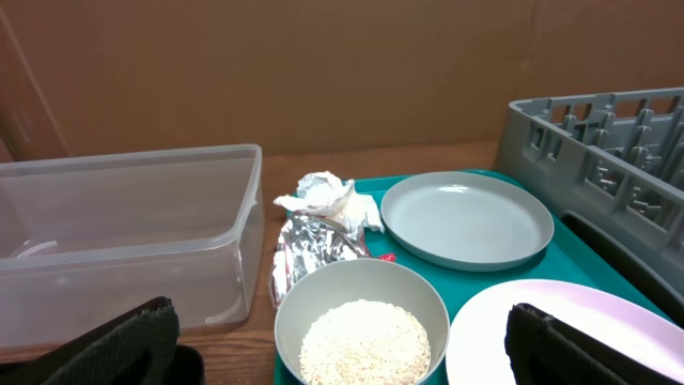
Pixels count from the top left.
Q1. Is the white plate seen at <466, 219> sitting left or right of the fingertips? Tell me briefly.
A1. Easy: right.

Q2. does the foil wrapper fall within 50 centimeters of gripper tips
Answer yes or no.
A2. yes

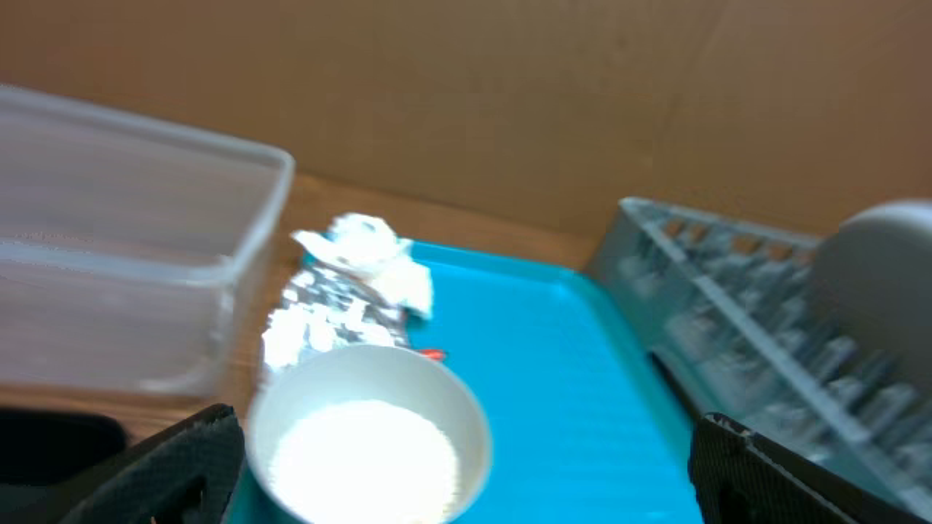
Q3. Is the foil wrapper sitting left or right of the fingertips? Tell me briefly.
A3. Easy: left.

